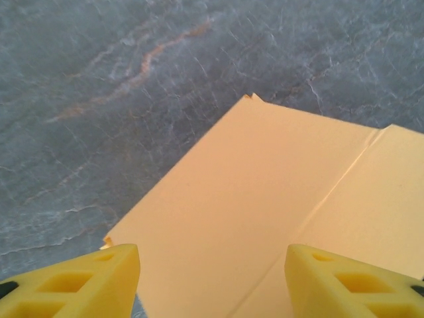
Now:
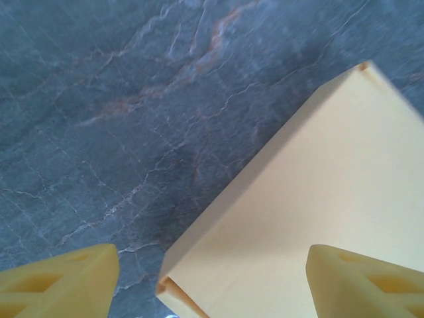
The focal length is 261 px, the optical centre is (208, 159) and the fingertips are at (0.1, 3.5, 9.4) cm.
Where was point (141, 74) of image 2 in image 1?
[91, 88]
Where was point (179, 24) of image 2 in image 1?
[119, 56]
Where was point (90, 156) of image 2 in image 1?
[51, 142]
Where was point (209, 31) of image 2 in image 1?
[140, 60]
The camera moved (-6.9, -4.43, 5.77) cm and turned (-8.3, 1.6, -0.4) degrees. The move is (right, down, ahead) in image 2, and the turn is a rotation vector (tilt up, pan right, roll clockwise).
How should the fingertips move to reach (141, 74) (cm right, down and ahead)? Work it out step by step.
In image 1: (91, 88)
Lens distortion: small
Corrected for the turn = (91, 88) rotated by (8.3, -1.6, 0.4) degrees = (76, 43)
Disparity in x = 76 - 141 = -65 px
Pixels from centre = 76 - 208 = -132 px
Depth = (focal length * move right - pixels from centre * move ahead) / disparity = (261 * (-6.9) - (-132) * 5.77) / (-65) = (-1800.9 - (-761.64)) / (-65) = -1039.26 / (-65) = 16.0 cm
Right of the camera = (x - centre x) * depth / focal length = (141 - 208) * 16.0 / 261 = -4.1 cm
Down from the camera = (y - centre y) * depth / focal length = (74 - 159) * 16.0 / 261 = -5.2 cm
Offset = (right, down, depth) - fingertips = (-4.1, -5.2, 16.0) - (0.1, 3.5, 9.4) = (-4.2, -8.7, 6.6) cm
Between the fingers? no
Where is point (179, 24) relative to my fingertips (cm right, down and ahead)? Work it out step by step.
In image 1: (119, 56)
Lens distortion: small
Corrected for the turn = (119, 56) rotated by (8.3, -1.6, 0.4) degrees = (105, 7)
Disparity in x = 105 - 179 = -74 px
Pixels from centre = 105 - 208 = -103 px
Depth = (focal length * move right - pixels from centre * move ahead) / disparity = (261 * (-6.9) - (-103) * 5.77) / (-74) = (-1800.9 - (-594.31)) / (-74) = -1206.59 / (-74) = 16.3 cm
Right of the camera = (x - centre x) * depth / focal length = (179 - 208) * 16.3 / 261 = -1.8 cm
Down from the camera = (y - centre y) * depth / focal length = (24 - 159) * 16.3 / 261 = -8.4 cm
Offset = (right, down, depth) - fingertips = (-1.8, -8.4, 16.3) - (0.1, 3.5, 9.4) = (-1.9, -11.9, 6.9) cm
Between the fingers? no
